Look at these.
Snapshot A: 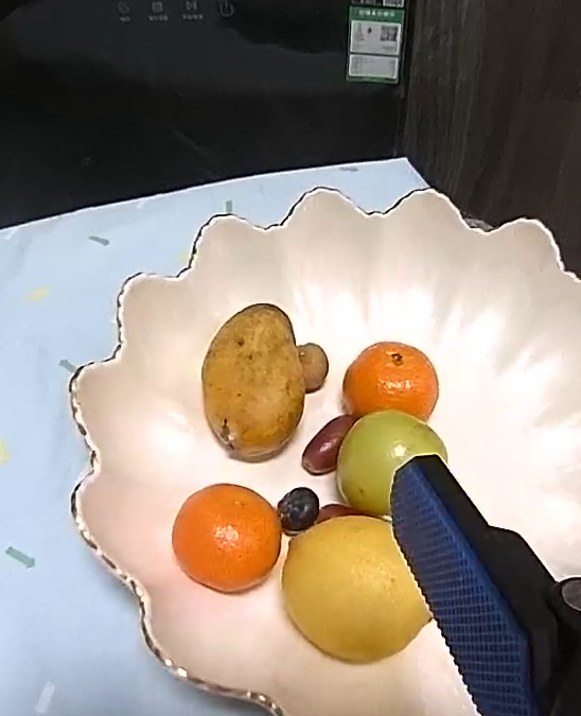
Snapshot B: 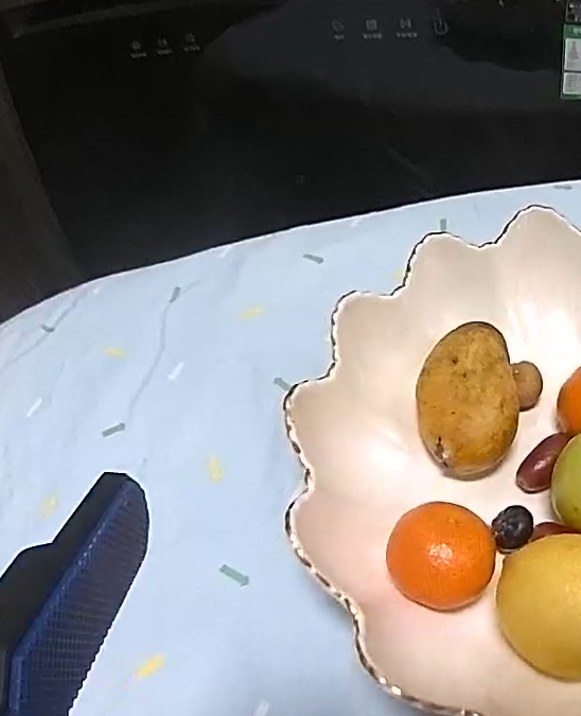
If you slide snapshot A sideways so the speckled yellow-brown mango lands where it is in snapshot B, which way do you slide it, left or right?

right

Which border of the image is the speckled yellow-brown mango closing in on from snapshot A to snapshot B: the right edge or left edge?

right edge

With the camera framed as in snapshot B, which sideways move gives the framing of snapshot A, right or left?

right

